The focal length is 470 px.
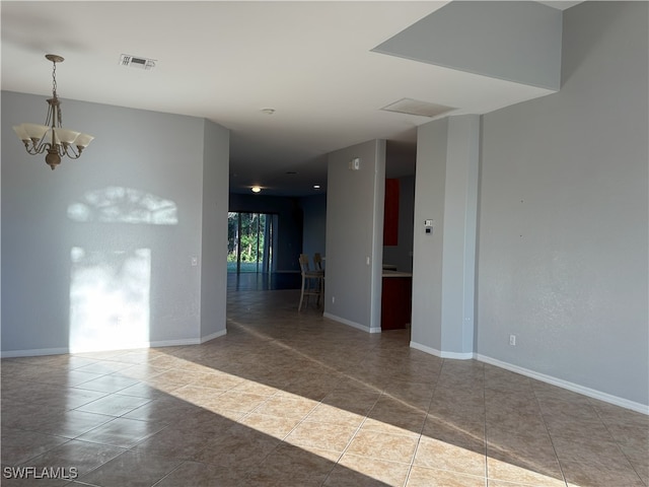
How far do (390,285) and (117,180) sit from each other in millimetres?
4156

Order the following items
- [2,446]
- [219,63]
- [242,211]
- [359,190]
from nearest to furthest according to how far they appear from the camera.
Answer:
[2,446]
[219,63]
[359,190]
[242,211]

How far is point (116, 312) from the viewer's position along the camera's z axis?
18.1 ft

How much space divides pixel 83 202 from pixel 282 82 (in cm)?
272

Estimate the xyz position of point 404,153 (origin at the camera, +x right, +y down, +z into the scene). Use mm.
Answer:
(1403, -1582, 8203)

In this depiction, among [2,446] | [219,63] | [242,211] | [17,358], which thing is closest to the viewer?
[2,446]

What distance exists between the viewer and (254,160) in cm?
930

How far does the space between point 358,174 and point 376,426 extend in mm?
4686

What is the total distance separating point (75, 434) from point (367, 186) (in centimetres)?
516

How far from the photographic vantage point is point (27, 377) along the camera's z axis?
4.38m

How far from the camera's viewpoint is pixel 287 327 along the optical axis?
286 inches

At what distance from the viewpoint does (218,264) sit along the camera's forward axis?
21.2ft

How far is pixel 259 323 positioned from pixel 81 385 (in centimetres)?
352

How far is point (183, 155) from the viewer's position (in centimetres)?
583

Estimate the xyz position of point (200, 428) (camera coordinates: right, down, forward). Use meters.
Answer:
(-0.89, 1.33, 3.35)

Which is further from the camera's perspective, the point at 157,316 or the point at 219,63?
the point at 157,316

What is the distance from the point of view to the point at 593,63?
4.39 m

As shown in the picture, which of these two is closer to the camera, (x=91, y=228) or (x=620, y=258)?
(x=620, y=258)

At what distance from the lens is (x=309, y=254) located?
56.4 ft

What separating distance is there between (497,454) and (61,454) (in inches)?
110

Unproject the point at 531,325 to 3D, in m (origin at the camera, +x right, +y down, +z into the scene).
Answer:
(2.17, 0.85, 4.87)

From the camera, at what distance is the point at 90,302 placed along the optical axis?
5.37 metres

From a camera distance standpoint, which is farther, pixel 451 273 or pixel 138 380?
pixel 451 273
